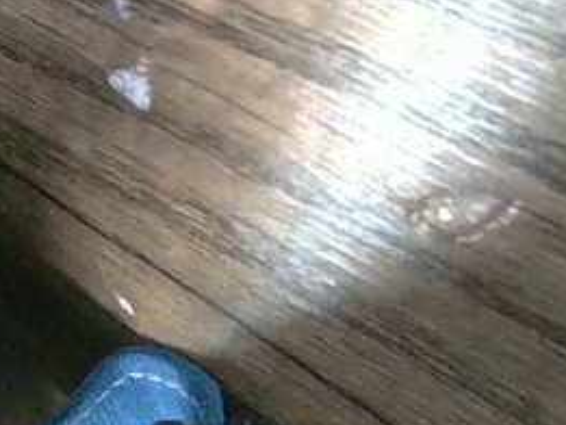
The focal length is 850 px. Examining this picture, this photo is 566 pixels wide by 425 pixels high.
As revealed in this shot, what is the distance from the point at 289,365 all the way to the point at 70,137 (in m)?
0.034

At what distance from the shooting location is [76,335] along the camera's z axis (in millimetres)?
110

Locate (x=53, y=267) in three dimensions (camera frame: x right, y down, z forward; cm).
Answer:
(-2.9, 0.7, 10.5)

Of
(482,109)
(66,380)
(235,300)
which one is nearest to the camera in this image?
(482,109)

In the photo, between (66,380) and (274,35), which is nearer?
(274,35)

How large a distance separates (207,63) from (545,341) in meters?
0.036

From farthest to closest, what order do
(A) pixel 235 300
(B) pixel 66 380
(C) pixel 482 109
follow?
(B) pixel 66 380 → (A) pixel 235 300 → (C) pixel 482 109

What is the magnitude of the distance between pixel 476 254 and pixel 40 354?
0.241 feet

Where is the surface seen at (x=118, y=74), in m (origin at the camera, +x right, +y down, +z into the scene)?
(-0.016, -0.014, 0.081)

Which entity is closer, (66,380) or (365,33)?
(365,33)

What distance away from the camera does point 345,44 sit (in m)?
0.065

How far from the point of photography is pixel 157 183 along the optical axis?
86mm

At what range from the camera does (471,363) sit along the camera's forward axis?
0.242 ft

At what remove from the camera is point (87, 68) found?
8.3 cm

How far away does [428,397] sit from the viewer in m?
0.079

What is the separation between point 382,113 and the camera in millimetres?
66

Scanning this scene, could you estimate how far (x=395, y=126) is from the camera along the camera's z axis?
66 mm

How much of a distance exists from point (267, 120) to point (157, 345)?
3.8 centimetres

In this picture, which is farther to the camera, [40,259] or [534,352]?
[40,259]

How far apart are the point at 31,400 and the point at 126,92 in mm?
65

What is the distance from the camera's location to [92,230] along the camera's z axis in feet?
0.317

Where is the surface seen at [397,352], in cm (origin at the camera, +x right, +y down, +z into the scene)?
(1.0, 1.2, 7.8)
